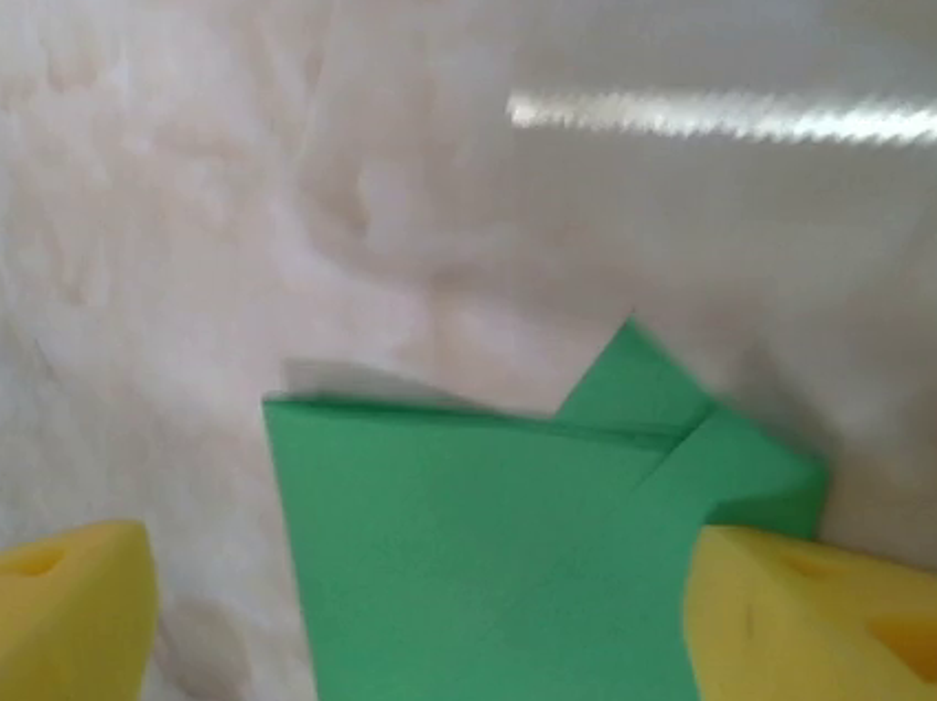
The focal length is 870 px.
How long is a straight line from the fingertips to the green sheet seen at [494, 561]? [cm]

2.2

